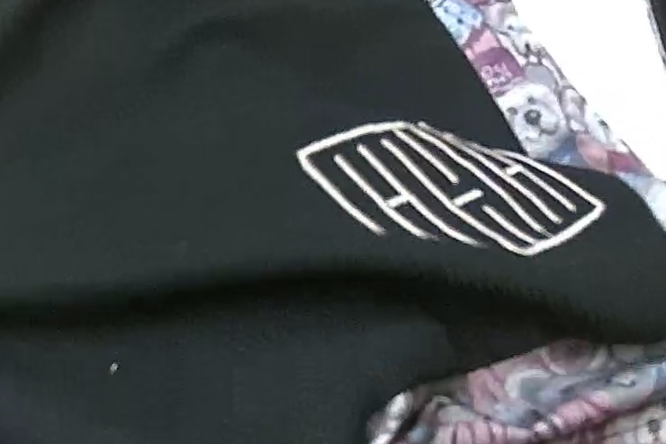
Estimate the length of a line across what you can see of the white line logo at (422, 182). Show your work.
Actual size ~ 10.3 cm
Opposite edges: (301, 165), (603, 209)
Apparent size = sqrt((603 - 301)**2 + (209 - 165)**2) = 305 px
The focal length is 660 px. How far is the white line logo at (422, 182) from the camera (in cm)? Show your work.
Distance from the camera = focal length * actual size / apparent size = 660 * 10.3 / 305 = 22.3 cm
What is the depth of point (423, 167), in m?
0.216
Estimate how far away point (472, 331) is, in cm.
19.9
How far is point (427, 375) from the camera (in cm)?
19.1
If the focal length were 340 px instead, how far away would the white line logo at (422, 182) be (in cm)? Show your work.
Distance from the camera = focal length * actual size / apparent size = 340 * 10.3 / 305 = 11.5 cm
